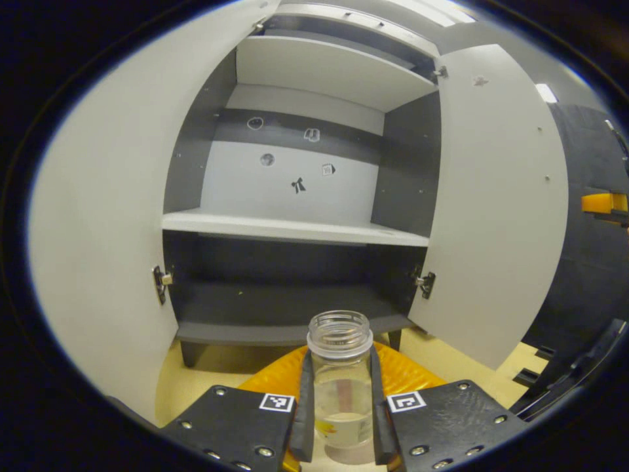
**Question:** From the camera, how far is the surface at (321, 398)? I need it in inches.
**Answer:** 3.2

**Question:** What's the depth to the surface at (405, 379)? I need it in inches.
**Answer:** 3.1

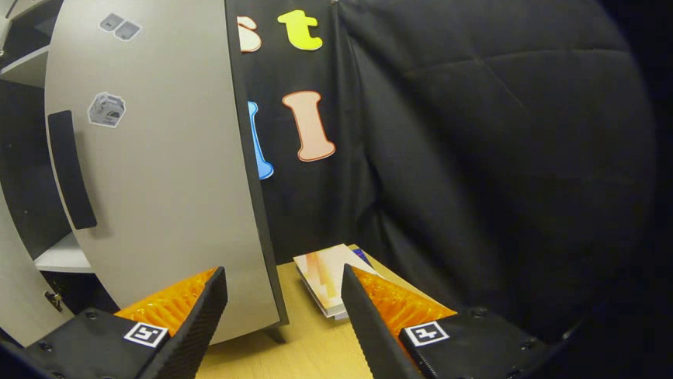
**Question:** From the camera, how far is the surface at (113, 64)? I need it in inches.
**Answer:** 6.8

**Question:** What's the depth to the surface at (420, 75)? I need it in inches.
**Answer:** 29.4

